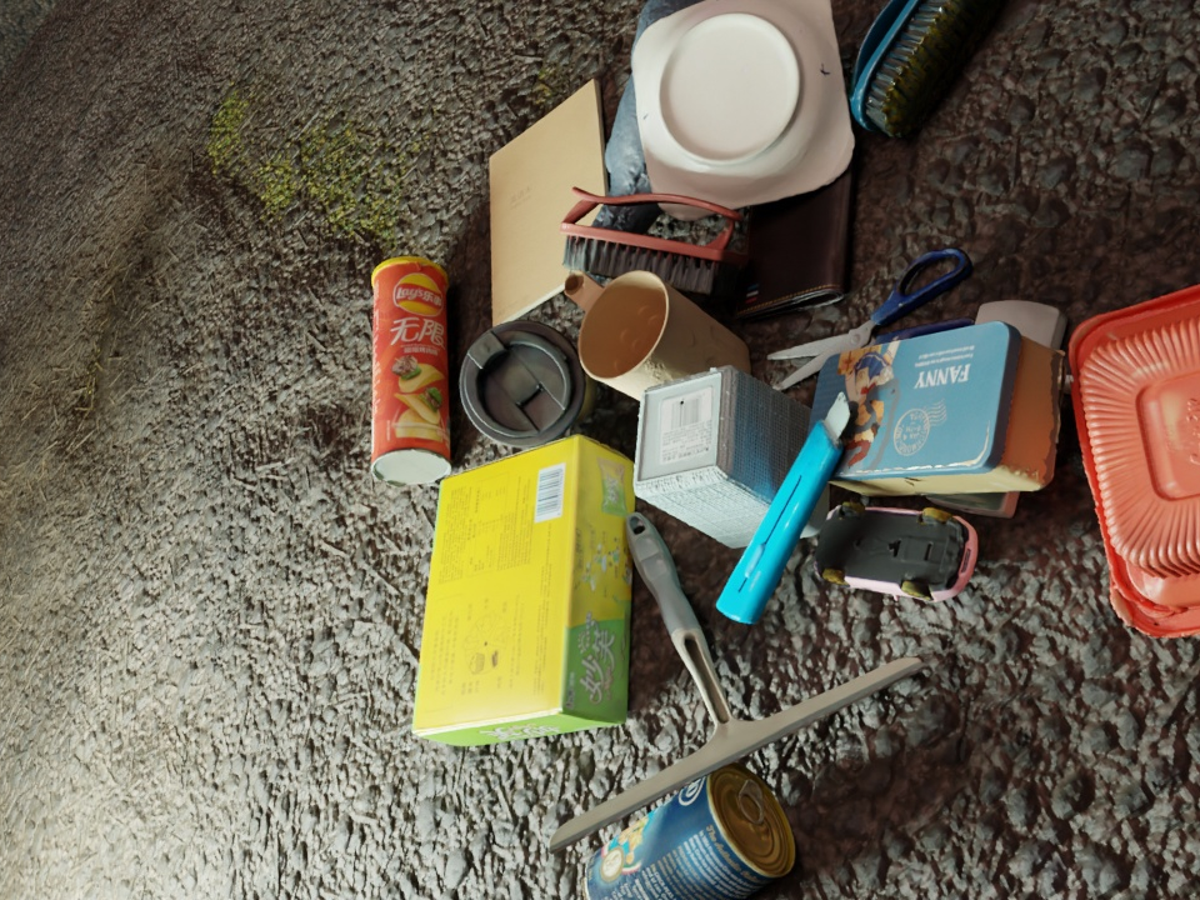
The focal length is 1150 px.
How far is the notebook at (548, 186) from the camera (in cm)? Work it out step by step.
Edges: (596, 81), (493, 325)
Real size across the view ≈ 24.7 cm
Size in the image = √((596 - 493)² + (325 - 81)²) = 265 px
Depth = focal length · real size / size in the image = 1150 · 24.7 / 265 = 107.2 cm
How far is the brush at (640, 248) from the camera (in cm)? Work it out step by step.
Edges: (559, 226), (744, 259)
Real size across the view ≈ 14.1 cm
Size in the image = √((744 - 559)² + (259 - 226)²) = 188 px
Depth = focal length · real size / size in the image = 1150 · 14.1 / 188 = 86.2 cm
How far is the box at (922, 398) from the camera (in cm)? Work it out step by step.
Edges: (811, 410), (1059, 410)
Real size across the view ≈ 14.6 cm
Size in the image = 1059 - 811 = 248 px
Depth = focal length · real size / size in the image = 1150 · 14.6 / 248 = 67.7 cm
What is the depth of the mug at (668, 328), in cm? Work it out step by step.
Edges: (577, 344), (747, 345)
Real size across the view ≈ 12.6 cm
Size in the image = √((747 - 577)² + (345 - 344)²) = 170 px
Depth = focal length · real size / size in the image = 1150 · 12.6 / 170 = 85.2 cm
